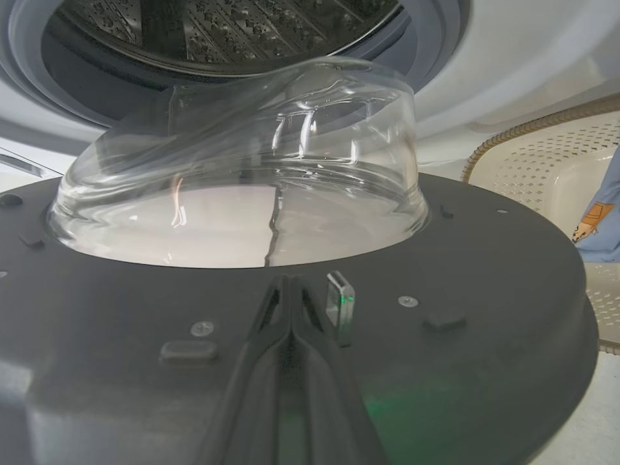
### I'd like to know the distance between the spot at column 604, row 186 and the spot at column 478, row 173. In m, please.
Around 0.131 m, point to point.

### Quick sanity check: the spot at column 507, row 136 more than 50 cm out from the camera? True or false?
False.

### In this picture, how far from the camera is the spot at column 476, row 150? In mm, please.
Close to 430 mm.

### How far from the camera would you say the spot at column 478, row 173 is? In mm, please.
Somewhere near 453 mm.

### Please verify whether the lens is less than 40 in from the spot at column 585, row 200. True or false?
True.

